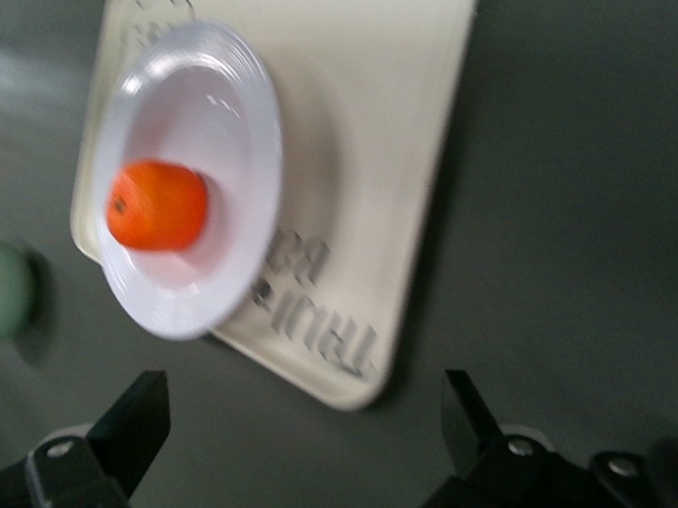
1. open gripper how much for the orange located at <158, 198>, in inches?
2.6 in
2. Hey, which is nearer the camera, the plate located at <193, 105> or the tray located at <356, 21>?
the tray
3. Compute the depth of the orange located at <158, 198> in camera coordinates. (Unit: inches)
12.5 in
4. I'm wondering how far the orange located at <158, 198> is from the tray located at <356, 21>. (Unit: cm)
17.3 cm
